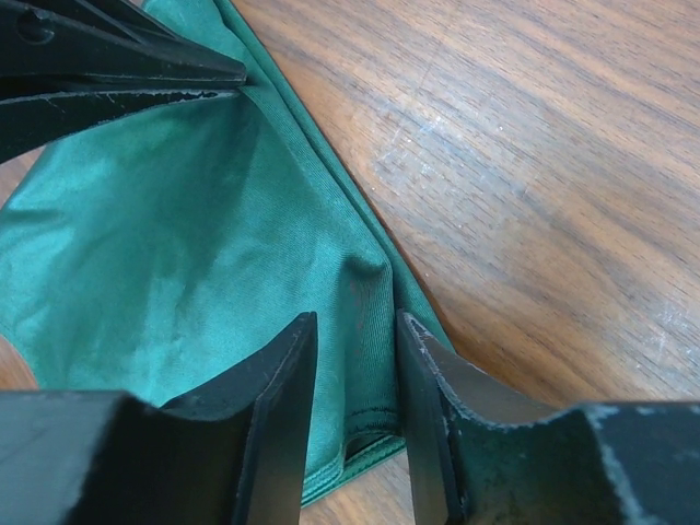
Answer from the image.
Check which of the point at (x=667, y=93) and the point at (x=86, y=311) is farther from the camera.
point at (x=86, y=311)
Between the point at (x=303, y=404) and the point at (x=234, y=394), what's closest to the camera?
point at (x=234, y=394)
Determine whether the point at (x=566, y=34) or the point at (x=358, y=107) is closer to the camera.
point at (x=566, y=34)
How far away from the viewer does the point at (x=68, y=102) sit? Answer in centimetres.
13.6
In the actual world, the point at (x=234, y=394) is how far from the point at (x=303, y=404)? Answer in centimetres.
4.4
